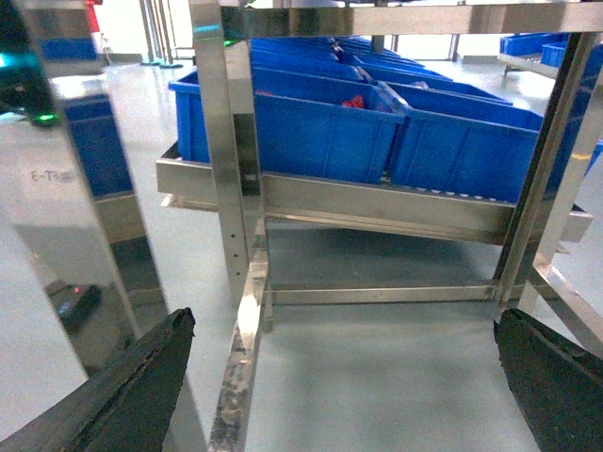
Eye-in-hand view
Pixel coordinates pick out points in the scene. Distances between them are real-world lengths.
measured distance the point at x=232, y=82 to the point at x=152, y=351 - 57 cm
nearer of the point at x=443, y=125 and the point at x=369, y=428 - The point at x=369, y=428
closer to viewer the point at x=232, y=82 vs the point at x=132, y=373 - The point at x=132, y=373
